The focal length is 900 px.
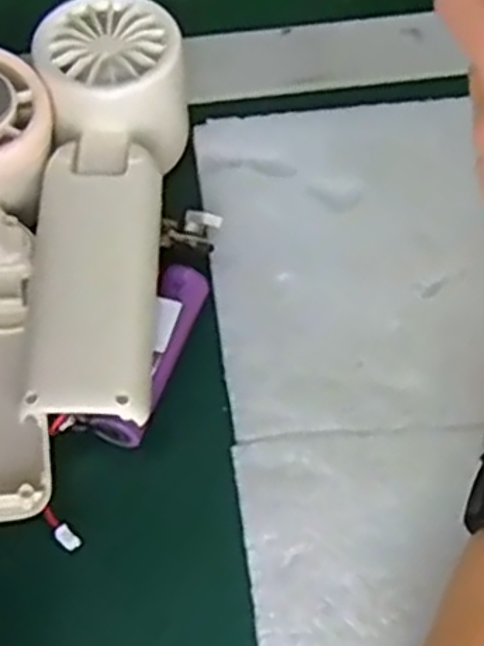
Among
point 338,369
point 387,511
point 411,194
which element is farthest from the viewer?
point 411,194

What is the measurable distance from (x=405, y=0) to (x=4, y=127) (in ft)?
1.00

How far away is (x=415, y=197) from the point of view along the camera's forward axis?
0.34m

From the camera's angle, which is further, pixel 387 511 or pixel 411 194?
pixel 411 194

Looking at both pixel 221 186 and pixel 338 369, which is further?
pixel 221 186

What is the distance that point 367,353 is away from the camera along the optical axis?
0.31m

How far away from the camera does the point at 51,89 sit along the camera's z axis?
321 millimetres

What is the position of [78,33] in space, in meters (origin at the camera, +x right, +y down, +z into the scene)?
(-0.061, -0.107, 0.330)

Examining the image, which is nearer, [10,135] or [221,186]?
[10,135]

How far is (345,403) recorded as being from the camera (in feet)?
0.99

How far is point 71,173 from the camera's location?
0.31 metres

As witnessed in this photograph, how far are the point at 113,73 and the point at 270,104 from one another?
82 millimetres

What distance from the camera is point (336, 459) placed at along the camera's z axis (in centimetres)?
29.0

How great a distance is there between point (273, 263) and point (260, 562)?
0.360 feet

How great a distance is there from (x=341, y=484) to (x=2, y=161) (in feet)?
0.52

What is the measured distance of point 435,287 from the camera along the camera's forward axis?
1.066 feet

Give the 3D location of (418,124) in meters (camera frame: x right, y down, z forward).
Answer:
(0.070, -0.079, 0.359)

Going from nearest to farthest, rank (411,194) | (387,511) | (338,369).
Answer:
(387,511)
(338,369)
(411,194)

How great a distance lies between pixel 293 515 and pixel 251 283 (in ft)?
0.29

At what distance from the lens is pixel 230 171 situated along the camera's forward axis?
352 millimetres

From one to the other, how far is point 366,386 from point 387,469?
0.102 ft

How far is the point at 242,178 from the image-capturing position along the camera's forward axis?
0.35 m

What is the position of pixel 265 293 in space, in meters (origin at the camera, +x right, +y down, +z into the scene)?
(0.008, -0.011, 0.324)
